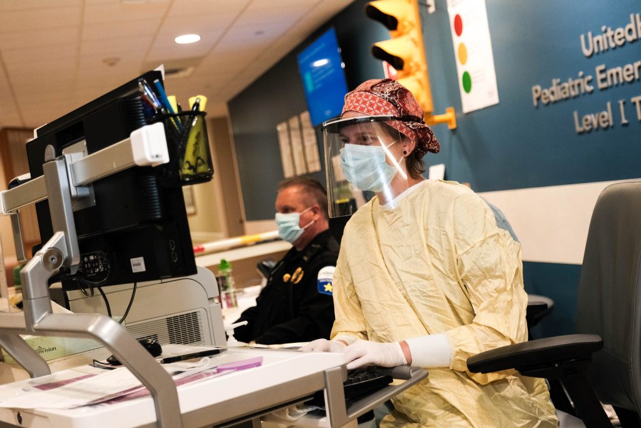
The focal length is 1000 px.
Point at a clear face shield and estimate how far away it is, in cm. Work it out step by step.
Location: (362, 163)
Opposite edges: (353, 213), (371, 116)
Span in the image = sqrt((371 - 353)^2 + (213 - 116)^2) = 99 px
Actual span ≈ 22.3 cm
Depth = focal length * actual span / span in the image = 1000 * 22.3 / 99 = 225.3 cm
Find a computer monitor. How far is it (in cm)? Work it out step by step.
Location: (116, 200)
Opposite edges: (87, 104), (141, 279)
Span in the image = sqrt((141 - 87)^2 + (279 - 104)^2) = 183 px
Actual span ≈ 32.8 cm
Depth = focal length * actual span / span in the image = 1000 * 32.8 / 183 = 179.2 cm
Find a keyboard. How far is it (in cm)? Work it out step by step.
Location: (358, 384)
Opposite edges: (310, 403), (388, 374)
Span in the image = sqrt((388 - 310)^2 + (403 - 374)^2) = 83 px
Actual span ≈ 15.1 cm
Depth = focal length * actual span / span in the image = 1000 * 15.1 / 83 = 181.9 cm
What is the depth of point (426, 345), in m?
2.00
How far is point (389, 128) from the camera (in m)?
2.25
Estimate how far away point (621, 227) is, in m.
2.02
